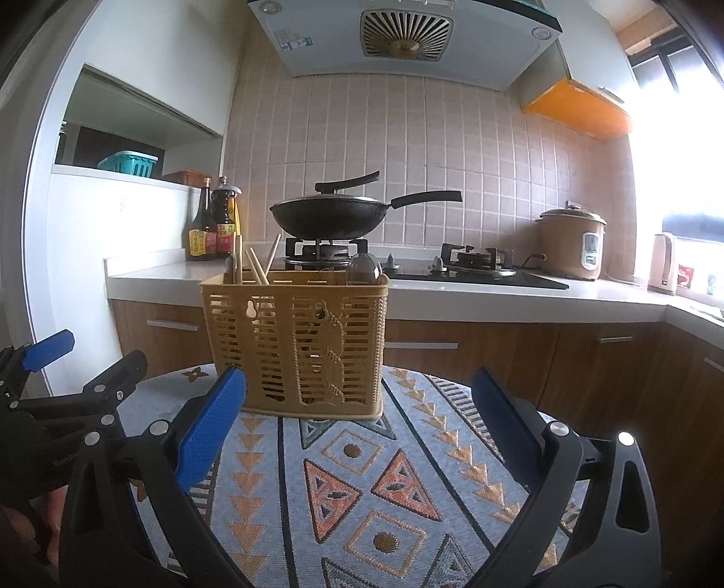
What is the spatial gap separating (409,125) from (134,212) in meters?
0.969

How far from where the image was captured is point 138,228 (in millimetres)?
558

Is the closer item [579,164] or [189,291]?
[189,291]

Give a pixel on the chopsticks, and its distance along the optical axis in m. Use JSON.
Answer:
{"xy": [255, 266], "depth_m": 0.300}

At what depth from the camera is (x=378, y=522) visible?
0.497 feet

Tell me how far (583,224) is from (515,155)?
411 mm

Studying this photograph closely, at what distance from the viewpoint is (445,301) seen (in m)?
0.426

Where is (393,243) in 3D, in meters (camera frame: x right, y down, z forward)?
(0.120, -0.187, 1.005)

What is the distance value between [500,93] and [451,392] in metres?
1.211

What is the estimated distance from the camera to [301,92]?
0.888 m

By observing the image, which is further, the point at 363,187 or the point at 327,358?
the point at 363,187

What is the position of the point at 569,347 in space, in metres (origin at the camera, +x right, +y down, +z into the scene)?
(0.430, 0.110, 0.449)

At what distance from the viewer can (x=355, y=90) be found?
882mm

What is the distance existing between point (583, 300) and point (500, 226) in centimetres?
63.4

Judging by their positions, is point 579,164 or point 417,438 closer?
point 417,438

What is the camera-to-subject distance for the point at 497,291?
0.432 m

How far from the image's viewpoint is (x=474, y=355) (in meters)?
0.458

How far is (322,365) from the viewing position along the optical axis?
260 millimetres
